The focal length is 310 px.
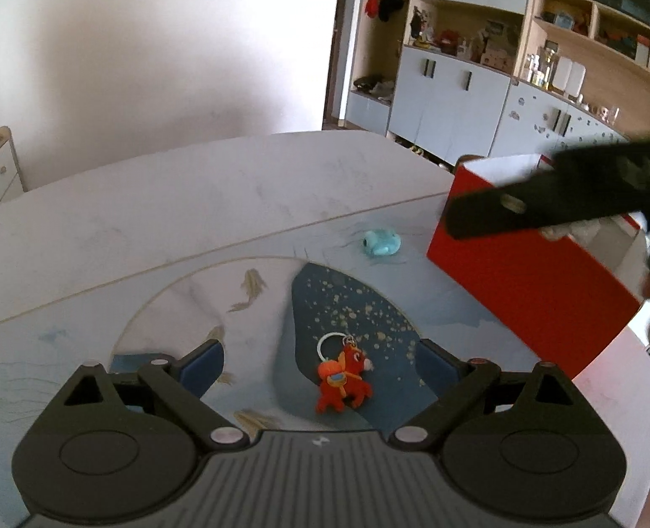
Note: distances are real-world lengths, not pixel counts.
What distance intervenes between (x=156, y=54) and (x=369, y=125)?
226.0 cm

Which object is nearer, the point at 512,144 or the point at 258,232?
the point at 258,232

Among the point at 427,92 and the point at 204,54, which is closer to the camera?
the point at 204,54

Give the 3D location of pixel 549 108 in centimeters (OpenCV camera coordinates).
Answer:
(131.6, -92.1, 133.3)

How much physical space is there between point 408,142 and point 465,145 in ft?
2.057

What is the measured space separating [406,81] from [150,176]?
7.867ft

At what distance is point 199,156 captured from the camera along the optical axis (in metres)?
0.457

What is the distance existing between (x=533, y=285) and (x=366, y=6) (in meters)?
3.099

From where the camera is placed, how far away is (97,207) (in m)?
0.334

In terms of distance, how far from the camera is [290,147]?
0.517 metres

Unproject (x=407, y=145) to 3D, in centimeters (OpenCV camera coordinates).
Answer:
(70.4, -100.4, 249.1)

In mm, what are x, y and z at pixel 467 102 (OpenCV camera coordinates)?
(979, -1110, 1806)

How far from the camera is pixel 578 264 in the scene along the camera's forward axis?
191 millimetres

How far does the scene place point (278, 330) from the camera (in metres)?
0.239

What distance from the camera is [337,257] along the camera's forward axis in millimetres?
313

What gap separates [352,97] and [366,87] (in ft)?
0.577

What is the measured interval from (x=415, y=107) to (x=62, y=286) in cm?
252.9

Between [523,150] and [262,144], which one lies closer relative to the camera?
[262,144]

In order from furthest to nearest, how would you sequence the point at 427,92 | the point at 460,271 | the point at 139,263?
the point at 427,92, the point at 460,271, the point at 139,263

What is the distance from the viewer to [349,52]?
248.3 centimetres

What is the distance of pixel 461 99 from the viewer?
6.028 feet

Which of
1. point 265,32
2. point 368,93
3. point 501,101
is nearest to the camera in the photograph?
point 265,32

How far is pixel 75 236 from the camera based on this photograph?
11.37 inches
